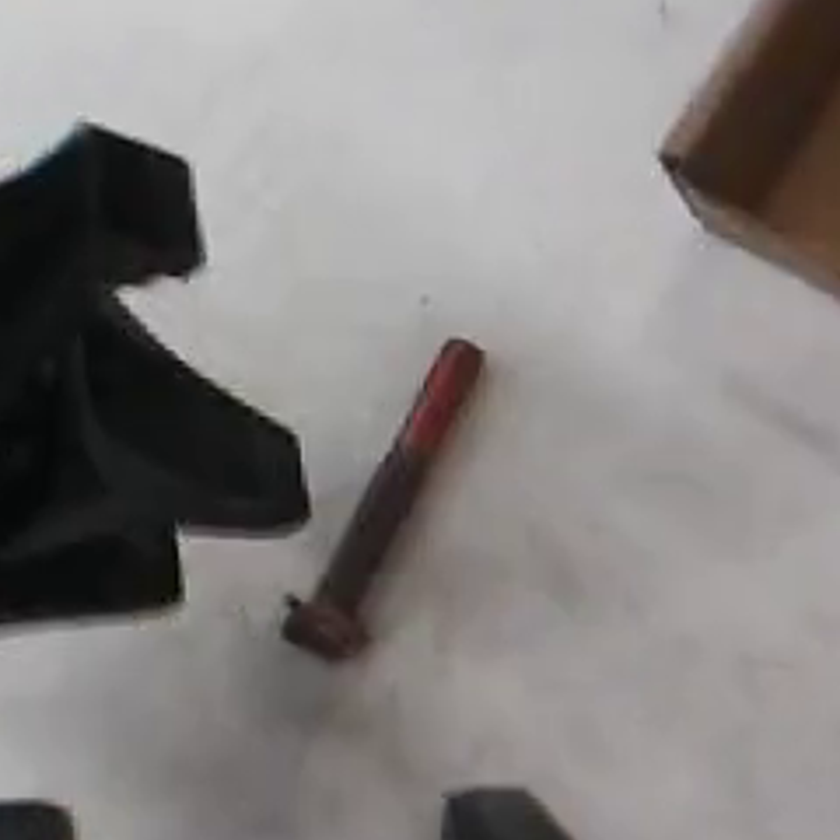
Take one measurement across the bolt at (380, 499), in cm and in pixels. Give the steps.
Real size ≈ 7.2 cm
Opposite edges: (315, 652), (449, 340)
Size in pixels = sqrt((449 - 315)^2 + (652 - 340)^2) = 340 px
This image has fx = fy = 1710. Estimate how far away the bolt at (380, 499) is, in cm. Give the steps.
Distance from the camera = focal length * real size / size in pixels = 1710 * 7.2 / 340 = 36.2 cm
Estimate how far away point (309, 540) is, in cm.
37.6
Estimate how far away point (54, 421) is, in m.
0.266
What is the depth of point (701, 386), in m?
0.348
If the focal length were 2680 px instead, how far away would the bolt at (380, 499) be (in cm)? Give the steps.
Distance from the camera = focal length * real size / size in pixels = 2680 * 7.2 / 340 = 56.8 cm
